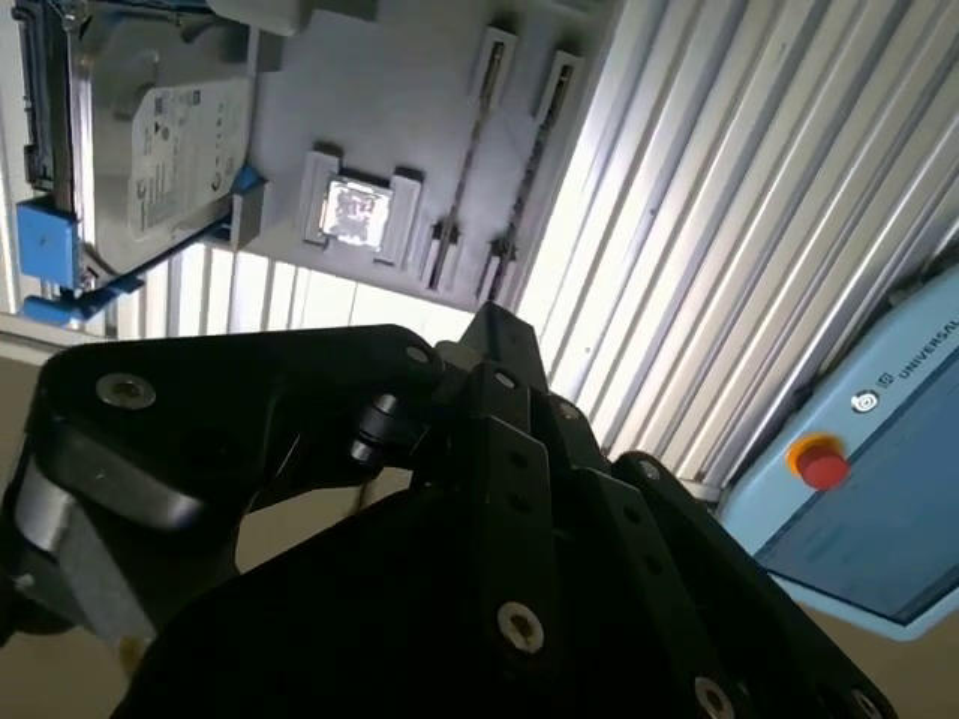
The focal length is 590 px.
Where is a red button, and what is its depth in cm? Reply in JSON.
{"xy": [824, 468], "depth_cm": 38.2}
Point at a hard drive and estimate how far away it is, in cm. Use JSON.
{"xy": [138, 89], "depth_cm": 21.2}
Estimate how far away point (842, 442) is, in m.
0.393
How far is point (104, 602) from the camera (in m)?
0.065
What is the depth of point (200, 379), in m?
0.080
